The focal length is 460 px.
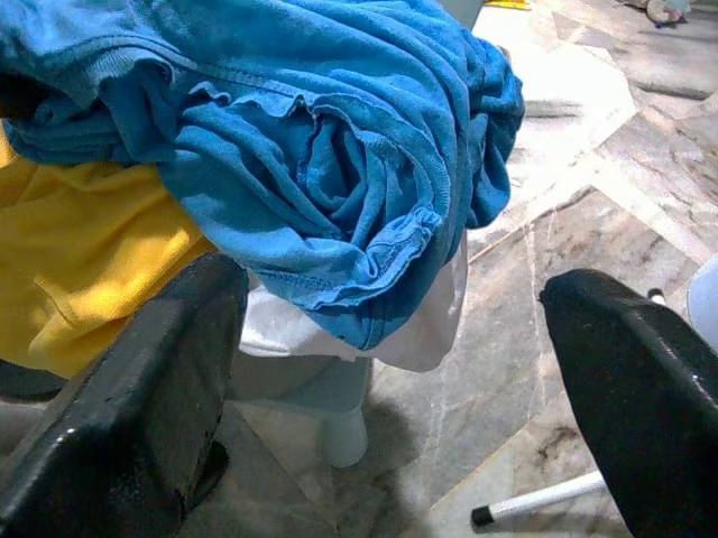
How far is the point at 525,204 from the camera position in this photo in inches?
42.41

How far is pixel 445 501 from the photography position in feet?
2.432

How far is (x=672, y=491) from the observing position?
64mm

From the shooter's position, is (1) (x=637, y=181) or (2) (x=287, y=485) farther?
(1) (x=637, y=181)

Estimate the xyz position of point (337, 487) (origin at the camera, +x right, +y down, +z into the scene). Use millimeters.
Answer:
(-34, 364, 746)

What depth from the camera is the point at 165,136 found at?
0.214 metres

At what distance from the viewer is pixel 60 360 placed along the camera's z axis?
0.226 m

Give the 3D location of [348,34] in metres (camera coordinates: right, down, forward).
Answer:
(-0.005, -0.114, 0.224)

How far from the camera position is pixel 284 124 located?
0.219 meters

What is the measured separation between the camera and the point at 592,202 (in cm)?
109.2

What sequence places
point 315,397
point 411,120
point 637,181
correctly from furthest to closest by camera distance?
point 637,181
point 315,397
point 411,120

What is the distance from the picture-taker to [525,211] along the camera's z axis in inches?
41.94

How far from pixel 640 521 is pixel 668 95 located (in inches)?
61.52

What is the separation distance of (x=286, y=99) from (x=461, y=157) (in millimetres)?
96

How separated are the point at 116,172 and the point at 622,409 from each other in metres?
0.234

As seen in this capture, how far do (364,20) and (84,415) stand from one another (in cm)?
23.6

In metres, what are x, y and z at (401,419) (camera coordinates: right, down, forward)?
(0.076, 0.272, 0.802)

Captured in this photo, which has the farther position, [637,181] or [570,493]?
[637,181]

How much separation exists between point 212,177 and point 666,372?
0.199 metres

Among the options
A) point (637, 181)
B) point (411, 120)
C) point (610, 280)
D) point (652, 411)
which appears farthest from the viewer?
point (637, 181)

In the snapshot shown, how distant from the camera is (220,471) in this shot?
29.50 inches

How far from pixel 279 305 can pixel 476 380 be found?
26.84 inches

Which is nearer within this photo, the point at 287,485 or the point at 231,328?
the point at 231,328
